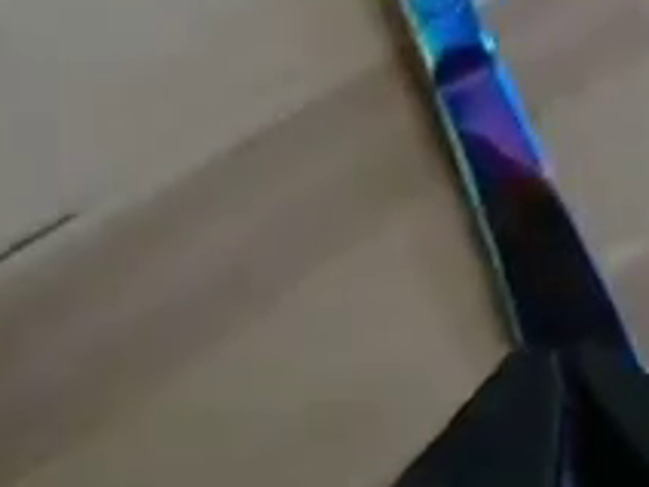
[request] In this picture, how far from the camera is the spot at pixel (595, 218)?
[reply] Somewhere near 14.2cm.
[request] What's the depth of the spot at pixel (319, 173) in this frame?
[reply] About 12.0cm from the camera.
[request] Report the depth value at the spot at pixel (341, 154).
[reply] The spot at pixel (341, 154) sits about 12.2cm away.
